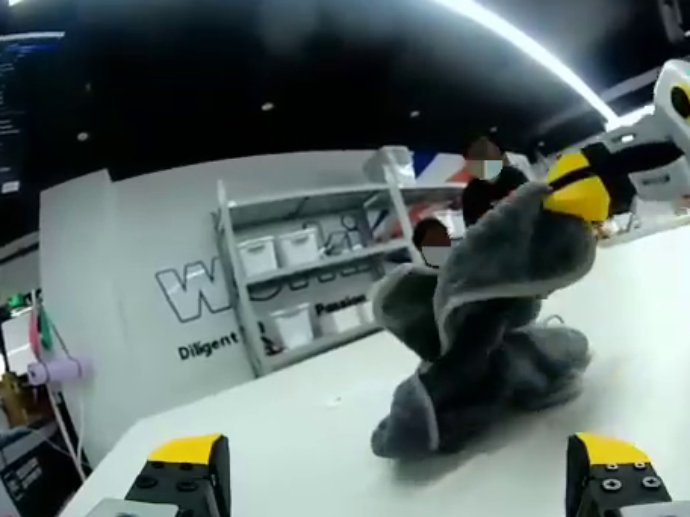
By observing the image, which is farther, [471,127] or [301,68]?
[471,127]

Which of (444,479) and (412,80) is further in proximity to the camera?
(412,80)

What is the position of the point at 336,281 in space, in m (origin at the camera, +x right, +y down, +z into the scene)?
(-0.081, 0.224, 3.104)

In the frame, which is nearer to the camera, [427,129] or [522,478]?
[522,478]

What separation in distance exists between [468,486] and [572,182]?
222 millimetres

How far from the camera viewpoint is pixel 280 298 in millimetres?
2814

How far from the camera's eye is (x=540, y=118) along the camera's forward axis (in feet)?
12.689

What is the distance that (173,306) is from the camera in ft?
7.816

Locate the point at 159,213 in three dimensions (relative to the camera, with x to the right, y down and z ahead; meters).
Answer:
(-1.669, -0.440, 2.517)

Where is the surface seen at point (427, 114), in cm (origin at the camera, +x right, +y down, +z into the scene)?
(88.5, -170.0, 337.6)

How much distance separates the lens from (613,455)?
2.12 inches

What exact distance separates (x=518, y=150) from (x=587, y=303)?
5383mm

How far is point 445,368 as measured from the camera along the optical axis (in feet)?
0.751

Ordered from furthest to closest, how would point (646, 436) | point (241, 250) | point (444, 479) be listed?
point (241, 250), point (444, 479), point (646, 436)

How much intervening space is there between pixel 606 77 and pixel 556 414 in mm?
5248

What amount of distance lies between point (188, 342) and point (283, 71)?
2.301m

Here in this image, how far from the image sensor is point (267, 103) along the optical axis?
2.434m

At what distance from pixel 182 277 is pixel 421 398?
2.692 m

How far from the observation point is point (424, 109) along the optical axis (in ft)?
10.751

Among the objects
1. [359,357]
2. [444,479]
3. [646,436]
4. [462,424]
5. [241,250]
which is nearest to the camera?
[646,436]

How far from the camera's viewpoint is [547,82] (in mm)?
2990

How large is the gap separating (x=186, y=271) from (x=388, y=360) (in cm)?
235.5

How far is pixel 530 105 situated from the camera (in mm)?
3479
